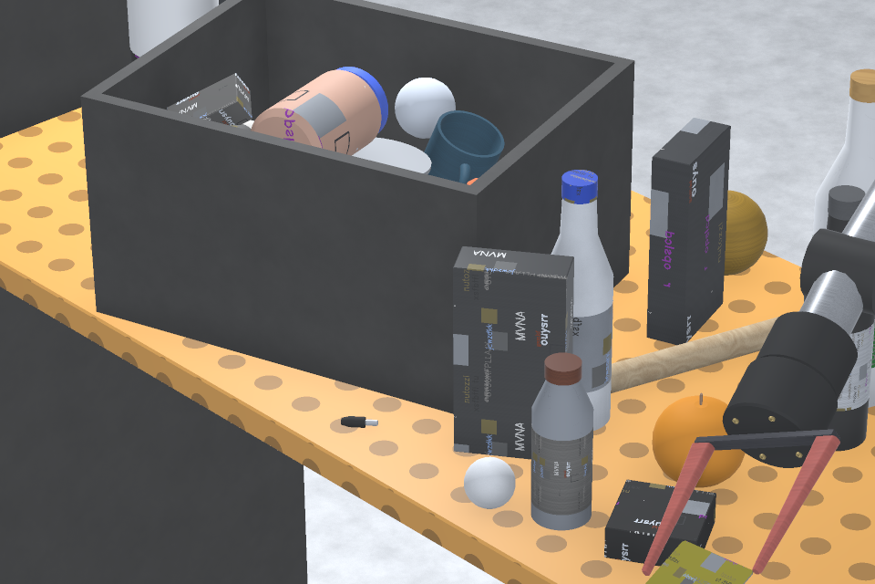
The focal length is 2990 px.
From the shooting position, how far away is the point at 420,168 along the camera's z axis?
2.711 metres

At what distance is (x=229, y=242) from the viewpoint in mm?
2640

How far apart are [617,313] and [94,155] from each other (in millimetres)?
499

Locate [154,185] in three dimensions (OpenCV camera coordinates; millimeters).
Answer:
(-251, -94, 2655)

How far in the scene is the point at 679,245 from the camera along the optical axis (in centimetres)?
264.7

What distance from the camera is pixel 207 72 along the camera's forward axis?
9.212ft

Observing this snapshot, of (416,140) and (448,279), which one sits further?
(416,140)

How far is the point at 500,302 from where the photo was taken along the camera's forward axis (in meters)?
2.463

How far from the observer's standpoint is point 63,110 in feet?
10.243

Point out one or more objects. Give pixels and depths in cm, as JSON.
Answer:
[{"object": "bottle", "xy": [561, 447], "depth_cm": 240.0}, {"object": "jar", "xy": [330, 112], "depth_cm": 263.4}]

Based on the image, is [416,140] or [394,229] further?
[416,140]

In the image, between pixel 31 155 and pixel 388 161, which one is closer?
pixel 388 161

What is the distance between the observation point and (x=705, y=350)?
8.687ft

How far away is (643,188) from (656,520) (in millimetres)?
2505

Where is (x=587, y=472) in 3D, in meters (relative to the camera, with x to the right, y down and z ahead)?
(0.122, 0.146, 2.423)

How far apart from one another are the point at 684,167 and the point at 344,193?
302 millimetres

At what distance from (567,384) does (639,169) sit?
101.39 inches

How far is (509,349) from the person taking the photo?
2484 millimetres
